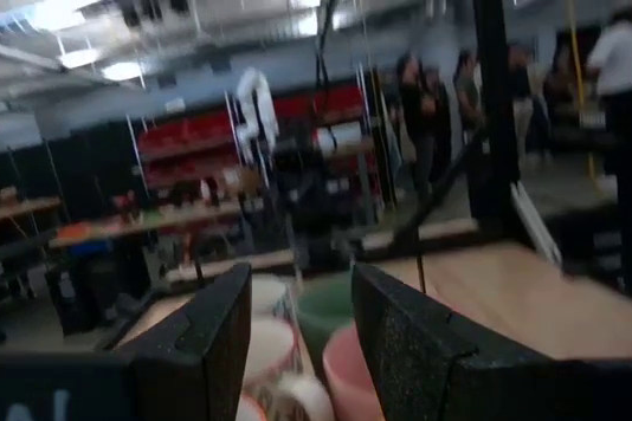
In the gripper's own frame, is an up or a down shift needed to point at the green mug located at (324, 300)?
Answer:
Down.
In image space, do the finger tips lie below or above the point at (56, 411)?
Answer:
Above.
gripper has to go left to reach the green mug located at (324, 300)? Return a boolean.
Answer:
False
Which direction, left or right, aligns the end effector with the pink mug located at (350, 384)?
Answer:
Right.
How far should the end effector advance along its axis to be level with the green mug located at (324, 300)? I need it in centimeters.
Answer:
19.6 cm.
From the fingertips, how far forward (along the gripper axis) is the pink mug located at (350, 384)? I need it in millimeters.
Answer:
73 mm.
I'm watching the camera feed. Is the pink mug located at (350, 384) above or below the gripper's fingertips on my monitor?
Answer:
Below.
